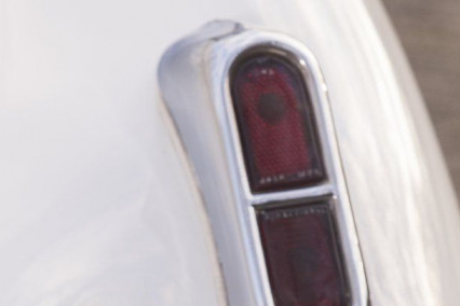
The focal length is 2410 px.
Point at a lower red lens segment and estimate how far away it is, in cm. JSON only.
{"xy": [306, 269], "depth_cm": 117.5}
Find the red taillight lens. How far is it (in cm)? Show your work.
Position in the image: (274, 124)
Edge pixels: (257, 53), (291, 188)
Apparent size = √((291 − 257)² + (188 − 53)²) = 139 px
Physical size ≈ 6.8 cm
Depth = focal length × physical size / apparent size = 2410 × 6.8 / 139 = 117.9 cm
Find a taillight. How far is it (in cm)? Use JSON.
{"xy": [270, 193], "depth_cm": 117.2}
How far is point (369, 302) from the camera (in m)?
1.189
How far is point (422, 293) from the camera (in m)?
1.219
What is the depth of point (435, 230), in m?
1.248
